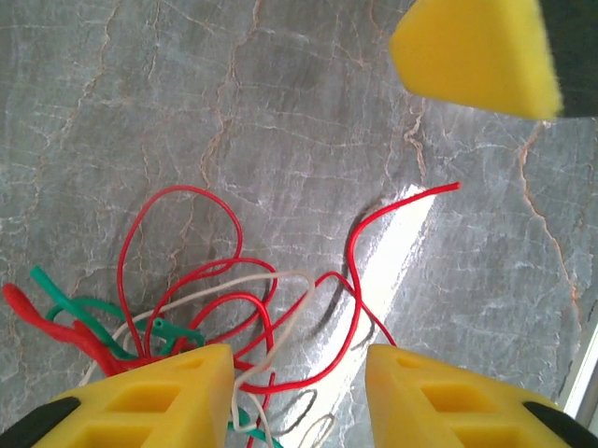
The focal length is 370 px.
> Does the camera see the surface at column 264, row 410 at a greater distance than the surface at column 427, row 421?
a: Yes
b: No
a
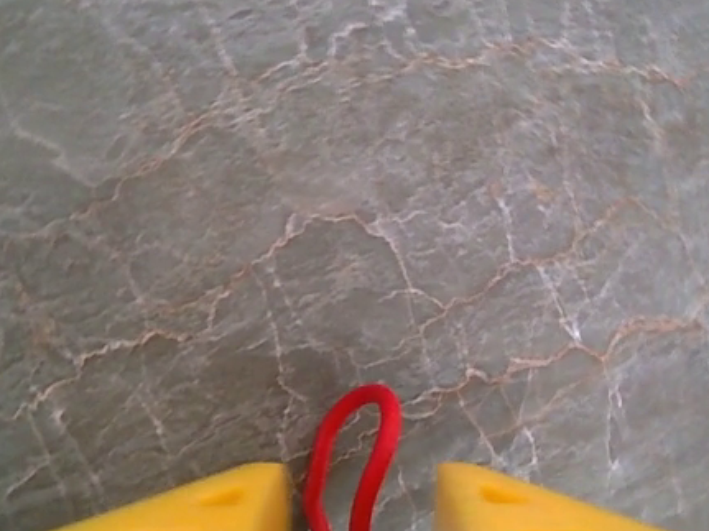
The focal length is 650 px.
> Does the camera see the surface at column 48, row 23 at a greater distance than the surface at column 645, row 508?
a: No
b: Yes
a
